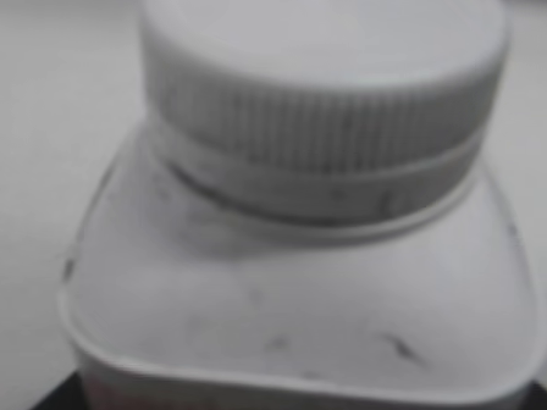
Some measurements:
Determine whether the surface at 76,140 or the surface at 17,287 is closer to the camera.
The surface at 17,287
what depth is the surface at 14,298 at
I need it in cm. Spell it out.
Fifteen centimetres
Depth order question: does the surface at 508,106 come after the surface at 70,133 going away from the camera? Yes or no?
Yes
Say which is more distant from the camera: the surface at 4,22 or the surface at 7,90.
The surface at 4,22
